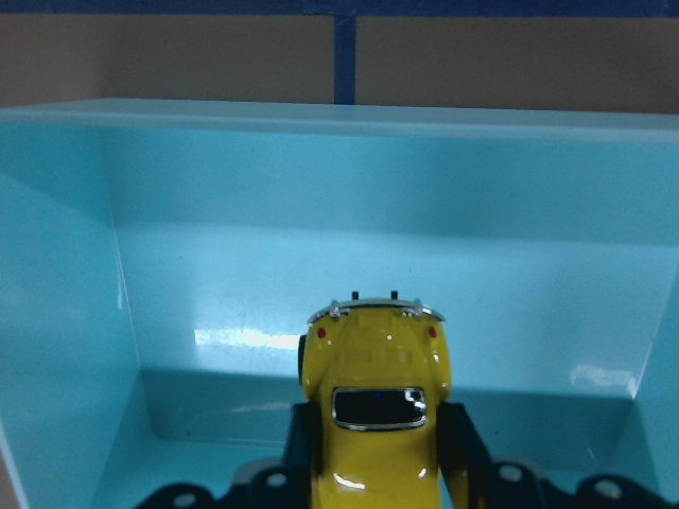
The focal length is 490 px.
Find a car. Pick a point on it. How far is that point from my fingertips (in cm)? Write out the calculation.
Where the fingertips would meet: at (379, 435), depth ≈ 16.0 cm
Car: at (373, 360), depth ≈ 14.0 cm
Forward = object depth - fingertip depth = 14.0 - 16.0 = -2.0 cm
Right of the fingertips ≈ -0.3 cm
Down from the fingertips ≈ -2.9 cm
Distance = sqrt(forward^2 + right^2 + down^2) = sqrt((-2.0)^2 + (-0.3)^2 + (-2.9)^2) = 3.5 cm
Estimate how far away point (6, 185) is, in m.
0.195
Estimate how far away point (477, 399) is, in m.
0.295
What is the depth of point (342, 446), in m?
0.134
